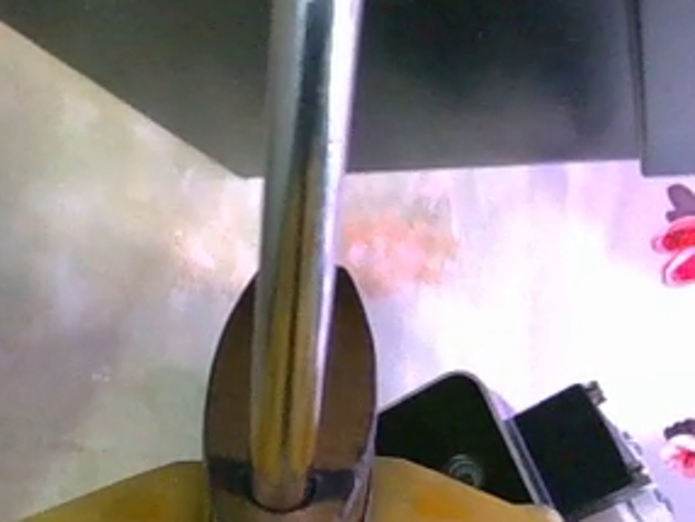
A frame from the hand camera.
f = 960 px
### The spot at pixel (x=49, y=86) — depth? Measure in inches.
4.7 in

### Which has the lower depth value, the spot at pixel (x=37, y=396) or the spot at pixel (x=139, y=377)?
the spot at pixel (x=37, y=396)

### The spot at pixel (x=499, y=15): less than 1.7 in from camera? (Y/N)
N

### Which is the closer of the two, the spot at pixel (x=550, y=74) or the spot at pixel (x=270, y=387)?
the spot at pixel (x=270, y=387)

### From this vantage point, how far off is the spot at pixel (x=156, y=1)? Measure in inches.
4.0 in

